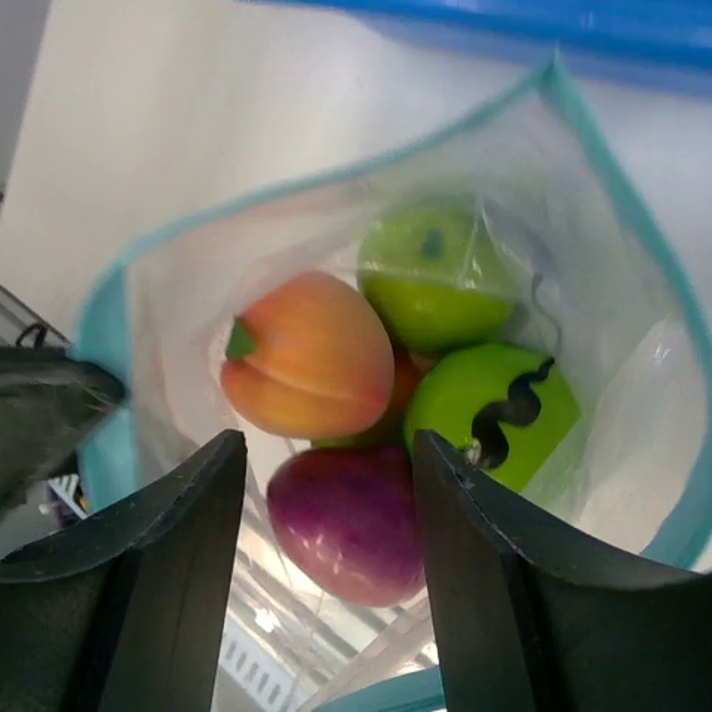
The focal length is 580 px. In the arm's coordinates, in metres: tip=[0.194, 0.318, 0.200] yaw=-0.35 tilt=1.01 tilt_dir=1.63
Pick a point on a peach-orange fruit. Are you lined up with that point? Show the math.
Peach-orange fruit: pixel (306, 358)
Going straight down, the gripper lands at: (464, 416)
Offset right in the image ≈ -0.051 m
Offset up in the image ≈ 0.023 m
Image right, in the arm's axes = (cos(yaw), sin(yaw)) = (cos(-0.35), sin(-0.35)) = (0.939, -0.343)
Image up, in the arm's axes = (-sin(yaw), cos(yaw)) = (0.343, 0.939)
Move = offset right · image right + offset up · image up = -0.051 · (0.939, -0.343) + 0.023 · (0.343, 0.939) = (-0.040, 0.039) m
Target = tip + move = (0.194, 0.318) + (-0.040, 0.039) = (0.154, 0.357) m
Distance to move = √((-0.040)² + 0.039²) = 0.056 m
Lined up (within 0.02 m)? 0.056 ≥ 0.02, so no
